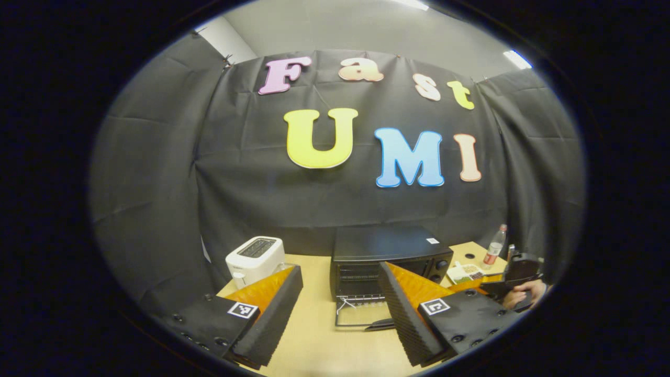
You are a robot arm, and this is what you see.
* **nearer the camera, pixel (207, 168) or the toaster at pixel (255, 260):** the toaster at pixel (255, 260)
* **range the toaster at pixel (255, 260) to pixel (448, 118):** 1.126 m
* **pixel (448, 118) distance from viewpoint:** 0.680 m
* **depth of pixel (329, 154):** 0.700 m
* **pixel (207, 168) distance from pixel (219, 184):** 0.131 m
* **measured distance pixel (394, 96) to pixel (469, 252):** 0.960 m
